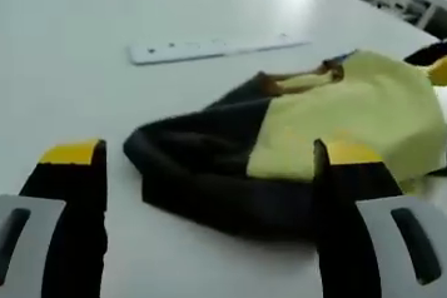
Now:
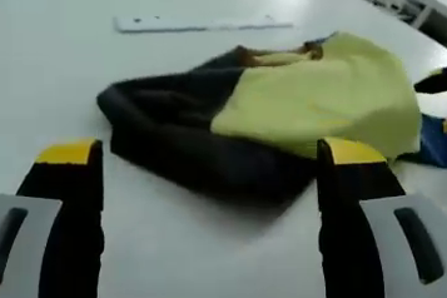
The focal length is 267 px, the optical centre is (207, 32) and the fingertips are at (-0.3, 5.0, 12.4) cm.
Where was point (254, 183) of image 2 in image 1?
[291, 223]
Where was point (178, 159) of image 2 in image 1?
[215, 206]
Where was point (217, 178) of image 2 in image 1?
[254, 221]
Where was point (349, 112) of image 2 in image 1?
[383, 140]
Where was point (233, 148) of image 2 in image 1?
[270, 190]
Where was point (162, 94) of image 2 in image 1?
[192, 138]
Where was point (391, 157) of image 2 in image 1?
[419, 174]
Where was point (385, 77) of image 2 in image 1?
[413, 96]
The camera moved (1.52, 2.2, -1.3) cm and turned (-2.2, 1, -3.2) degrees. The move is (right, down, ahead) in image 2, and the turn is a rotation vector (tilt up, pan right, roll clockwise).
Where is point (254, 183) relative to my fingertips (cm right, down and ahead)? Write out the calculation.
Match in image 1: (291, 223)
Lens distortion: too large to triangulate
Depth: about 14.3 cm
Right of the camera: about 2.9 cm
Down from the camera: about 9.3 cm
Offset = (right, down, depth) - fingertips = (2.9, 9.3, 14.3) - (-0.3, 5.0, 12.4) = (3.2, 4.3, 1.9) cm
Between the fingers? no
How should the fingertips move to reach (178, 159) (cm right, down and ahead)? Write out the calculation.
Match in image 1: (215, 206)
Lens distortion: too large to triangulate
Depth: about 15.7 cm
Right of the camera: about -1.9 cm
Down from the camera: about 8.2 cm
Offset = (right, down, depth) - fingertips = (-1.9, 8.2, 15.7) - (-0.3, 5.0, 12.4) = (-1.6, 3.2, 3.3) cm
Between the fingers? no
